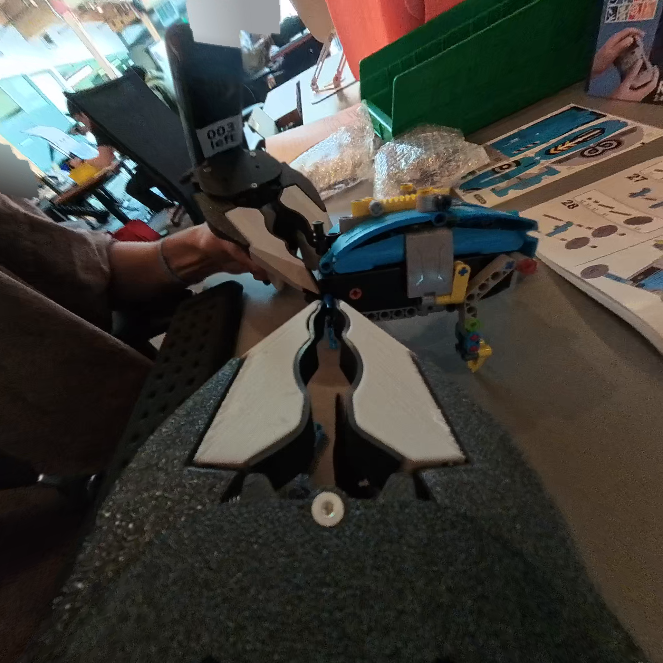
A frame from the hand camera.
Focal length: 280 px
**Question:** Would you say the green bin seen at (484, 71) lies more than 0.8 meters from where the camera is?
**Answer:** No

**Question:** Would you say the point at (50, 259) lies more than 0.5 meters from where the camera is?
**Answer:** No

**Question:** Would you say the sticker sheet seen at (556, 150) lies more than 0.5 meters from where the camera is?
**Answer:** No

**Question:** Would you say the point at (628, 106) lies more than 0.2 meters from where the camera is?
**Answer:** Yes

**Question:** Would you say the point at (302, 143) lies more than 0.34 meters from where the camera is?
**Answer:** Yes

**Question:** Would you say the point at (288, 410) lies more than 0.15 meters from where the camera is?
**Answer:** No

